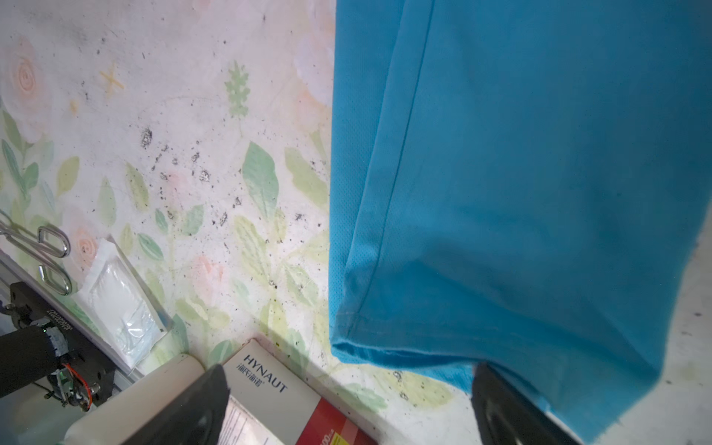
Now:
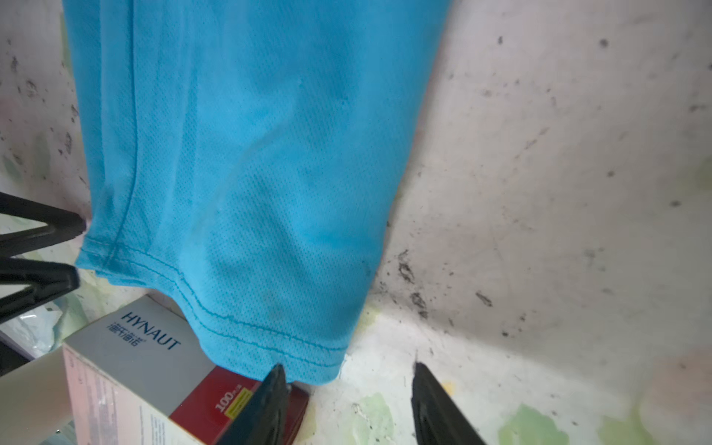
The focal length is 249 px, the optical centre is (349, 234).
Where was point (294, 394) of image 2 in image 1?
[369, 442]
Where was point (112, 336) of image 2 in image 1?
[241, 376]
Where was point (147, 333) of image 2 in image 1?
[263, 375]
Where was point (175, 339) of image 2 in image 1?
[283, 384]
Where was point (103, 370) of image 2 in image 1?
[242, 405]
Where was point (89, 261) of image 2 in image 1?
moved
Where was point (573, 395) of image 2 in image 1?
out of view
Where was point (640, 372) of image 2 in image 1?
out of view
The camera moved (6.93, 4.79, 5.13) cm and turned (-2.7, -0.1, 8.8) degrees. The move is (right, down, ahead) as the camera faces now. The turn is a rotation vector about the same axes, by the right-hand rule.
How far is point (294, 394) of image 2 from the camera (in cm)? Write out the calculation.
Same point in image 1: (369, 442)
Lens distortion: small, but non-square pixels can throw off triangulation
Depth by eye ≈ 14.6 cm
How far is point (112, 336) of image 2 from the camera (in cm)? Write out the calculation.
Same point in image 1: (241, 376)
Lens distortion: small, but non-square pixels can throw off triangulation
Depth by eye ≈ 14.1 cm
